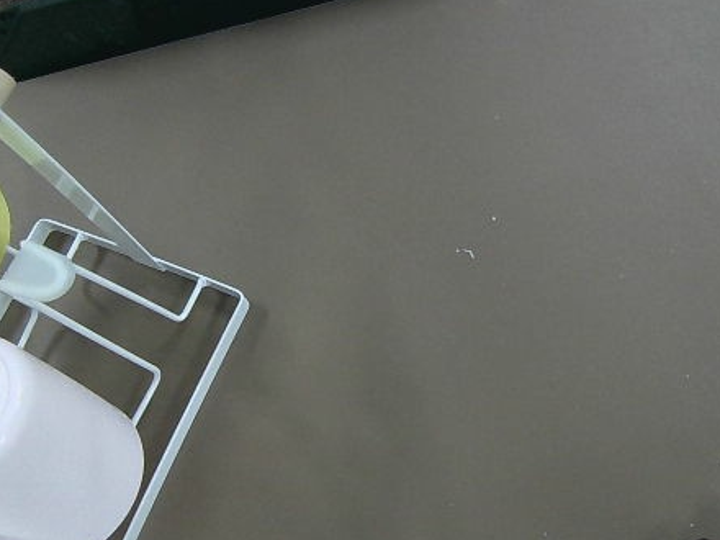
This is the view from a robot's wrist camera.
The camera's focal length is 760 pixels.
Question: Is the camera more than 90 centimeters away from the surface at x=326, y=527?
Answer: nope

Question: Need depth of the surface at x=540, y=521 from the camera. Roughly is fine.
Answer: 38 centimeters

Question: Under 20 centimeters from the camera, the surface at x=493, y=67?
Answer: nope

Question: Which one is more distant from the lens: the surface at x=261, y=436 or the surface at x=238, y=92?
Answer: the surface at x=238, y=92

Question: I'd like the distance from the camera to the surface at x=326, y=136. Roughly is fine.
Answer: 47 centimeters

Question: The surface at x=493, y=67 to the surface at x=326, y=136, how far? Roughly is fine.
Answer: 11 centimeters

